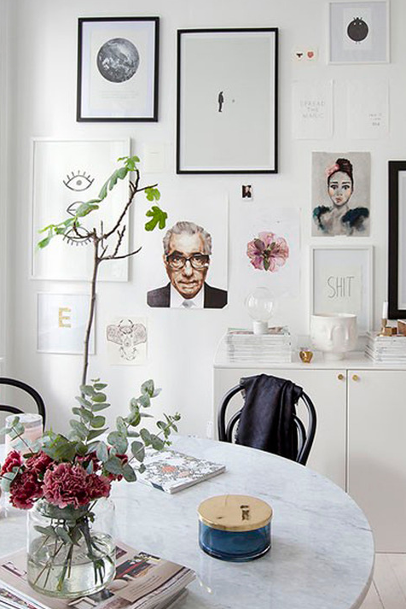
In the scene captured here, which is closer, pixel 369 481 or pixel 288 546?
pixel 288 546

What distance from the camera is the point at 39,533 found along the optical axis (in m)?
1.14

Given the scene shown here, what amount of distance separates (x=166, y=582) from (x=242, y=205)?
2336 millimetres

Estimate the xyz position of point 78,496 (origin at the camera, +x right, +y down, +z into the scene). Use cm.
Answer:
(-20, 31, 106)

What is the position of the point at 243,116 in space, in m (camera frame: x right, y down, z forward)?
(0.20, -0.94, 3.20)

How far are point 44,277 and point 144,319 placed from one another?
55 cm

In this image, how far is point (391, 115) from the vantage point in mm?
3124

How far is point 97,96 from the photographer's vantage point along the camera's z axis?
10.8 feet

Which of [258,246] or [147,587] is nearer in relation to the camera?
[147,587]

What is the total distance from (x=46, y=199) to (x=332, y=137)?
1.48 metres

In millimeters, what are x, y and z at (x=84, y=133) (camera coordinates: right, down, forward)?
(-592, -862, 3304)

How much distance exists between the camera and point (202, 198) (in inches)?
128

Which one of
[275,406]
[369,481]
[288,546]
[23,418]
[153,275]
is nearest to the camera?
[288,546]

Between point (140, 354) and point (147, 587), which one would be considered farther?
point (140, 354)

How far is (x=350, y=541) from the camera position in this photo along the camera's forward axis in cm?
134

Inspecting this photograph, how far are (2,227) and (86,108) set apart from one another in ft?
2.39

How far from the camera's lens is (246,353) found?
2.92 metres

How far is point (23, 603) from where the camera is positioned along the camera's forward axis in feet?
3.57

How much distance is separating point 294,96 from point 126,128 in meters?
0.86

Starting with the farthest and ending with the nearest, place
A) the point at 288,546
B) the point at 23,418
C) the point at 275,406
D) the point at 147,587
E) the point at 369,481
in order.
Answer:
the point at 369,481, the point at 275,406, the point at 23,418, the point at 288,546, the point at 147,587

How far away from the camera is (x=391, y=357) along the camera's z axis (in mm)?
2842

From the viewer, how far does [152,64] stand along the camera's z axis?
10.6ft

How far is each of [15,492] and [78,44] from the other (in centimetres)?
274
